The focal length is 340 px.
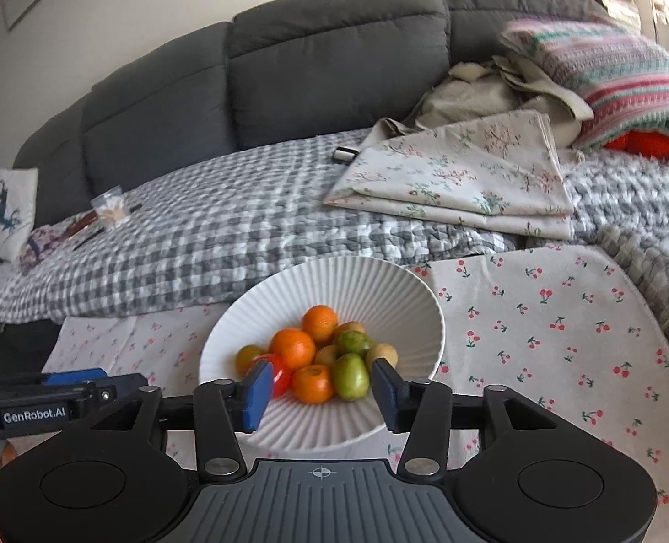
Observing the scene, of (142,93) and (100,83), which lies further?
(100,83)

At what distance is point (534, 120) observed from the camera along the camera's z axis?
1.299 feet

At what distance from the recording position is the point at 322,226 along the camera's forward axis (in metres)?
0.41

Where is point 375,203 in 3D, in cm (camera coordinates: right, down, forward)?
(4.9, -8.1, 40.1)

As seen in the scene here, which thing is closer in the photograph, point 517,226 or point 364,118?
point 517,226

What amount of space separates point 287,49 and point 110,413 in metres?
0.90

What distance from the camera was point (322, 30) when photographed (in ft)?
2.30

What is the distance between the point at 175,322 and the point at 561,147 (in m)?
0.60

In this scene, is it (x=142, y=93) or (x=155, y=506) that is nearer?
(x=155, y=506)

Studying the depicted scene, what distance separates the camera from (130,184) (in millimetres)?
903

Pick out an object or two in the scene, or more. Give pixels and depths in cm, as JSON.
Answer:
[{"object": "fruits", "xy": [318, 357], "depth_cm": 28.2}, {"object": "cherry-print cloth", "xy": [551, 335], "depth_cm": 25.4}, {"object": "white ribbed bowl", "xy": [368, 284], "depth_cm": 33.7}]

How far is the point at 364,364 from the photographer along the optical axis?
251mm

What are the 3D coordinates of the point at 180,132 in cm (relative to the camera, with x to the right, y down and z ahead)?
(-42.9, -39.6, 83.9)

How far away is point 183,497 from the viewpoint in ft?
0.14

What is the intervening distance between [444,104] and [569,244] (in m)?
0.36

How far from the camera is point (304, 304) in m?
0.35

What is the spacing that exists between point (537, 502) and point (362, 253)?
1.127 feet

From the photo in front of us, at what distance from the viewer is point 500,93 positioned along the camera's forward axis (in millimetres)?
491
